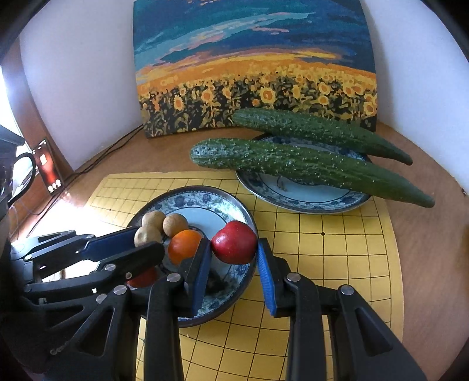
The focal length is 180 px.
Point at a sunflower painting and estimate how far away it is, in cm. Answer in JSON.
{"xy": [207, 60], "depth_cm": 26.0}
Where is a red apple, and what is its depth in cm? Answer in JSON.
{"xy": [235, 243], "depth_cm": 11.1}
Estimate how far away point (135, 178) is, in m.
0.269
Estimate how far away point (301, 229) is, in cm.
16.5
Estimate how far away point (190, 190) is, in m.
0.204
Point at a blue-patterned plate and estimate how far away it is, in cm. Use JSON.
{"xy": [282, 192], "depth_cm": 18.3}
